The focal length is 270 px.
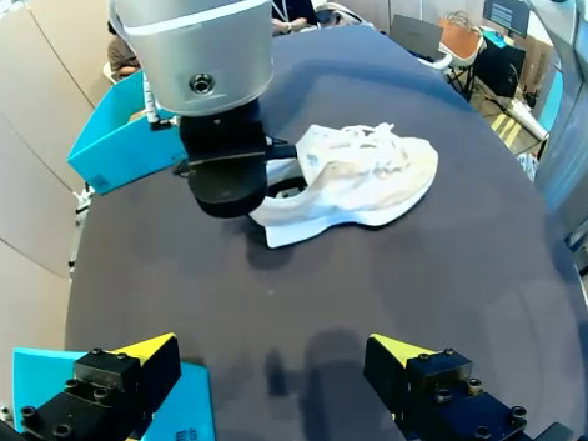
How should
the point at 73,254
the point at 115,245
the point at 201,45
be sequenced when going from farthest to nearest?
the point at 73,254 → the point at 115,245 → the point at 201,45

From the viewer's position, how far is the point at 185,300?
352 mm

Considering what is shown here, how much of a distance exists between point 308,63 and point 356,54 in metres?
0.158

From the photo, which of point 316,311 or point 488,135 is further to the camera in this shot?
point 488,135

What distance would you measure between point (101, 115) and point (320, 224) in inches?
26.77

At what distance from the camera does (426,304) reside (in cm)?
29.9

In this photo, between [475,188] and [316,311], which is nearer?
[316,311]

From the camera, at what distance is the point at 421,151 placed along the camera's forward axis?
356mm

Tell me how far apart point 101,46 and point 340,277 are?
9.203 ft

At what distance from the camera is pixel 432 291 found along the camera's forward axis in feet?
1.004

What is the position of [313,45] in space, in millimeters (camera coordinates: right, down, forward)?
(79, -606, 769)

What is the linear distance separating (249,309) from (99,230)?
0.404 metres

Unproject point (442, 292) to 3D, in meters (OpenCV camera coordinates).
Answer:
(0.199, 0.092, 0.302)

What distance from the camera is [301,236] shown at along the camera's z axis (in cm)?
36.8

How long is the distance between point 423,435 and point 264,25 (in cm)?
20.5

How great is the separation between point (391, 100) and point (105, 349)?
75.5 centimetres

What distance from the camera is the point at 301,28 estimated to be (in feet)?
4.187

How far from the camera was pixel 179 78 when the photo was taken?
13.3 cm

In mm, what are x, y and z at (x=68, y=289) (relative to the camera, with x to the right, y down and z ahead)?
(-1387, 400, 1143)

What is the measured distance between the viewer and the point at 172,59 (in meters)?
0.121

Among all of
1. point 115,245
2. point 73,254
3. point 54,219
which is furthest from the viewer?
point 73,254

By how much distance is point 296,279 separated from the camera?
1.137 feet
